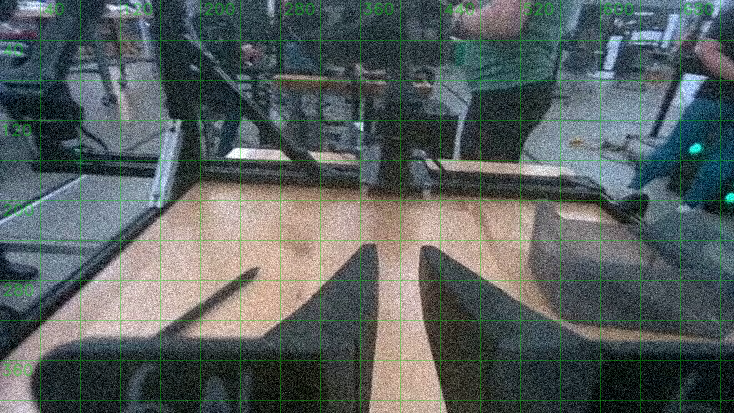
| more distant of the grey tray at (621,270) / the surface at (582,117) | The surface at (582,117) |
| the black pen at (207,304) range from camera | 14.9 inches |
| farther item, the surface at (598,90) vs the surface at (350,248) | The surface at (598,90) |
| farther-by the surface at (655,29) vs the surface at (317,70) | 116.5 inches |
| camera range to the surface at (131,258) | 17.6 inches |
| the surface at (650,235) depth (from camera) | 18.5 inches |
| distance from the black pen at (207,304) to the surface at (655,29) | 255.4 inches |
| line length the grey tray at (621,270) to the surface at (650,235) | 6.9 inches |
